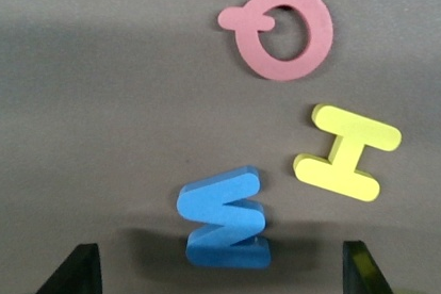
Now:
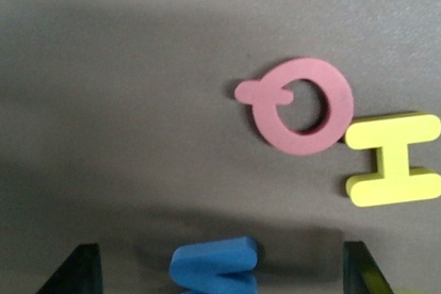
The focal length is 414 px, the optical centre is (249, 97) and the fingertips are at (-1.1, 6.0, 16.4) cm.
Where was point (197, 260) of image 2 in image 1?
[203, 194]
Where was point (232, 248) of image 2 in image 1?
[235, 177]
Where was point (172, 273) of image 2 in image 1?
[181, 212]
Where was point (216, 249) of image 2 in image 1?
[220, 181]
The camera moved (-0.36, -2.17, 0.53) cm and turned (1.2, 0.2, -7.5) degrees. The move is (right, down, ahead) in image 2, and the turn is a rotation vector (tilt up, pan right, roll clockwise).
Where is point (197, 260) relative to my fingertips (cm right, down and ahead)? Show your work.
Same point in image 1: (203, 194)
Lens distortion: small
With the camera's turn undone = (203, 194) rotated by (-1.2, -0.2, 7.5) degrees = (188, 196)
Parallax in y = 196 − 260 = -64 px
Pixels from centre = 196 − 97 = 99 px
Depth = (focal length × move down − pixels from centre × move ahead) / parallax = (414 × (-2.17) − 99 × 0.53) / (-64) = (-898.38 − 52.47) / (-64) = -950.85 / (-64) = 14.9 cm
Right of the camera = (x − centre x) × depth / focal length = (197 − 249) × 14.9 / 414 = -1.9 cm
Down from the camera = (y − centre y) × depth / focal length = (260 − 97) × 14.9 / 414 = 5.9 cm
From the fingertips = (right, down, depth) − fingertips = (-1.9, 5.9, 14.9) − (-1.1, 6.0, 16.4) = (-0.8, -0.1, -1.5) cm
Between the fingers? yes
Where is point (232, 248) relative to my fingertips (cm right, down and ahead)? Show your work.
Same point in image 1: (235, 177)
Lens distortion: small
With the camera's turn undone = (235, 177) rotated by (-1.2, -0.2, 7.5) degrees = (223, 183)
Parallax in y = 183 − 248 = -65 px
Pixels from centre = 183 − 97 = 86 px
Depth = (focal length × move down − pixels from centre × move ahead) / parallax = (414 × (-2.17) − 86 × 0.53) / (-65) = (-898.38 − 45.58) / (-65) = -943.96 / (-65) = 14.5 cm
Right of the camera = (x − centre x) × depth / focal length = (232 − 249) × 14.5 / 414 = -0.6 cm
Down from the camera = (y − centre y) × depth / focal length = (248 − 97) × 14.5 / 414 = 5.3 cm
From the fingertips = (right, down, depth) − fingertips = (-0.6, 5.3, 14.5) − (-1.1, 6.0, 16.4) = (0.5, -0.7, -1.9) cm
Between the fingers? yes
